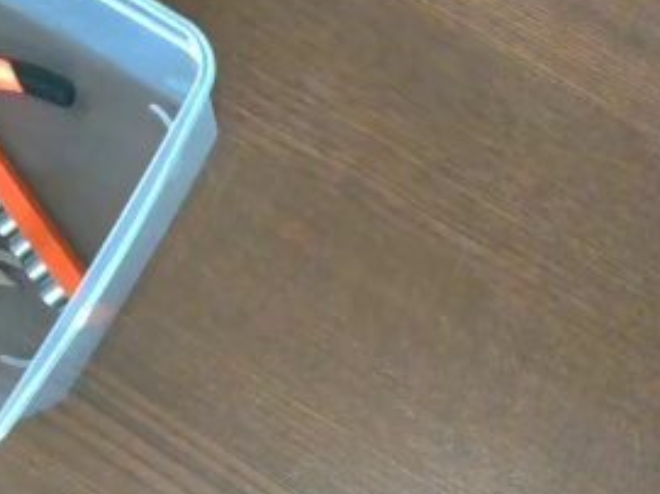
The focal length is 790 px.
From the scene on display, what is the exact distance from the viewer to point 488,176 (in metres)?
0.399

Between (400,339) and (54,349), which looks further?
(400,339)

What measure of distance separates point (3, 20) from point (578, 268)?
0.315 metres

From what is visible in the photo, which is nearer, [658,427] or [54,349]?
[54,349]

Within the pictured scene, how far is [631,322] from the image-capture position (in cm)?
39.1

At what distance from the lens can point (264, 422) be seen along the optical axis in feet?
1.256

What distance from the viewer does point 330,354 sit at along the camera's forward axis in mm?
387

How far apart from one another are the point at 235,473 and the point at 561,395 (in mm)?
164

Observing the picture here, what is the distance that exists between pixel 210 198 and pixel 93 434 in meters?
0.129

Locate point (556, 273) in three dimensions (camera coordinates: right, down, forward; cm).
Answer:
(11.3, 1.4, 39.4)

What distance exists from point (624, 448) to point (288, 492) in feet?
0.545

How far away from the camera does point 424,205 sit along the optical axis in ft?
1.303

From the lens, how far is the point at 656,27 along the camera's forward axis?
410mm

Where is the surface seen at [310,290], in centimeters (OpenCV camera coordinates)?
(-1.0, 2.2, 39.1)

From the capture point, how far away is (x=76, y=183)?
0.396 m

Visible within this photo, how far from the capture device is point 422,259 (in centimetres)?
39.4

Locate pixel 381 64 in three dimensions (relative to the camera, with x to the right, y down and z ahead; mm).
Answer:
(26, -92, 406)

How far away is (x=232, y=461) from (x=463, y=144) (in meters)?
0.194

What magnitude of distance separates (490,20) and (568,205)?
10.3 centimetres

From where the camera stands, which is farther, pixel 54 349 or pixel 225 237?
pixel 225 237

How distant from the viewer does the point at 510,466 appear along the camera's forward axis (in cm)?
38.2
